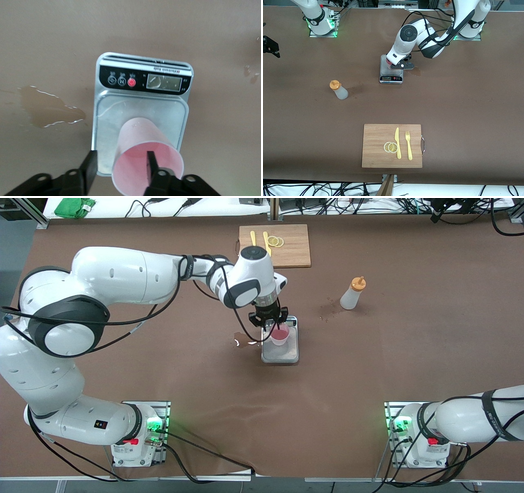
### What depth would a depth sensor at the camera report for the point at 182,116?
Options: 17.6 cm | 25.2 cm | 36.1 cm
25.2 cm

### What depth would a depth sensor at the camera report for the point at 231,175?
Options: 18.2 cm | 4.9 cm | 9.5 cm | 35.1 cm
35.1 cm

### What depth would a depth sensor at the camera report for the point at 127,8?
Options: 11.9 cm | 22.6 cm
22.6 cm

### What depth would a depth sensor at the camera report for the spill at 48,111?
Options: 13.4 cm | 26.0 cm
26.0 cm

